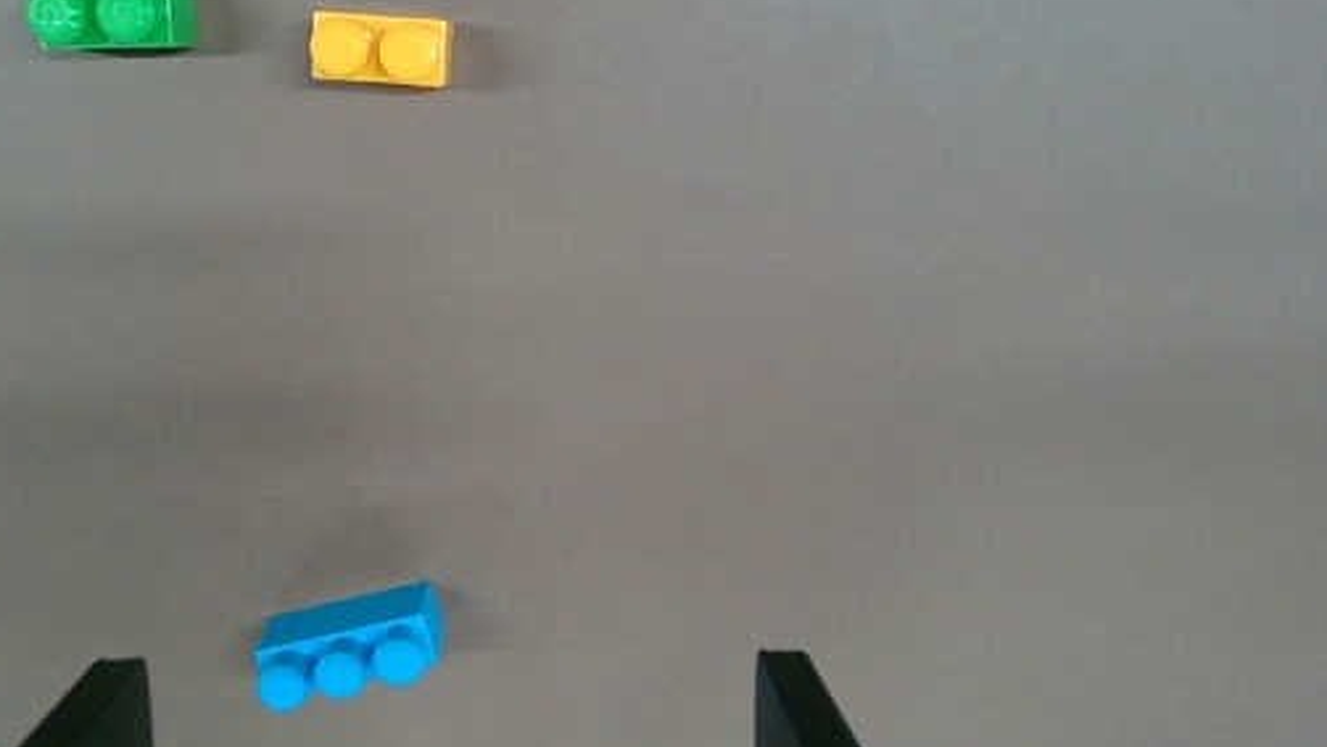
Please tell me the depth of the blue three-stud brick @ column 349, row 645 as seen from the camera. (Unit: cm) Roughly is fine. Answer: 55 cm
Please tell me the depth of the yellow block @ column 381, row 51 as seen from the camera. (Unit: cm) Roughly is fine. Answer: 47 cm
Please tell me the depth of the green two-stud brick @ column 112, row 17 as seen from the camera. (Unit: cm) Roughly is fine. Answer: 46 cm
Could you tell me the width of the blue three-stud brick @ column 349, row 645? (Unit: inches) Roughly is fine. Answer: 2 in
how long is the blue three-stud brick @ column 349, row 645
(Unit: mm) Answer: 101 mm
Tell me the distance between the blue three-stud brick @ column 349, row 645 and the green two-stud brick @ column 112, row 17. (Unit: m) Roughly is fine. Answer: 0.34 m
